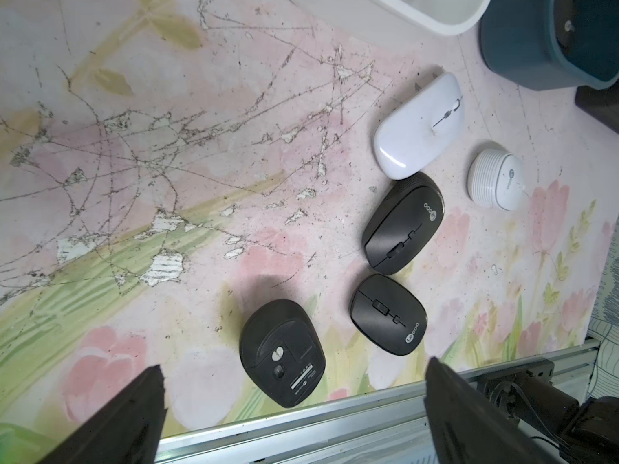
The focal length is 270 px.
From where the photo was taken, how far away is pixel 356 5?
175 mm

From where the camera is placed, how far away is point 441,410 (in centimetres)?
9.1

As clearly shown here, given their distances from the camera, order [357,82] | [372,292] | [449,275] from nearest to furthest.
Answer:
[357,82]
[372,292]
[449,275]

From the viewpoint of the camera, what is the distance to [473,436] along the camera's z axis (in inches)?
2.98

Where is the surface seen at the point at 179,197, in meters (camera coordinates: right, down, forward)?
(-0.090, -0.022, 0.183)

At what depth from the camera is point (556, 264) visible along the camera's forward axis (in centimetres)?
45.5

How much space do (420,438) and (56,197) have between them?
0.440 m

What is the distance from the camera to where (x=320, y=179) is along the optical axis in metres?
0.232

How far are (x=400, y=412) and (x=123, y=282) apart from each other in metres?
0.327

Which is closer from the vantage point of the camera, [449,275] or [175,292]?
[175,292]

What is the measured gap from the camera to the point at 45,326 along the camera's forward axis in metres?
0.160

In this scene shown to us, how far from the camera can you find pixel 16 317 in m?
0.153

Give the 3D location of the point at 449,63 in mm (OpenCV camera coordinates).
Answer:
(138, -157, 276)

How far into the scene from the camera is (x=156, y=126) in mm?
169

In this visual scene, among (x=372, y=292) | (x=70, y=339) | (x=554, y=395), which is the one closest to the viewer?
(x=70, y=339)

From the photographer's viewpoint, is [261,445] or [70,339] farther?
[261,445]

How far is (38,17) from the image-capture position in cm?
13.5

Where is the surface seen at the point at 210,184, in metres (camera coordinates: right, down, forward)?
(-0.071, -0.032, 0.191)

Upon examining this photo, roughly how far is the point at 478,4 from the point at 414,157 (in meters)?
0.104

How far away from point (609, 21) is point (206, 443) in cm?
55.6

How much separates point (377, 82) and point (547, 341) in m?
0.514

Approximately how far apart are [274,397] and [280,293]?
0.073 m

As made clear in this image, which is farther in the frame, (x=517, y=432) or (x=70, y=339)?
(x=70, y=339)
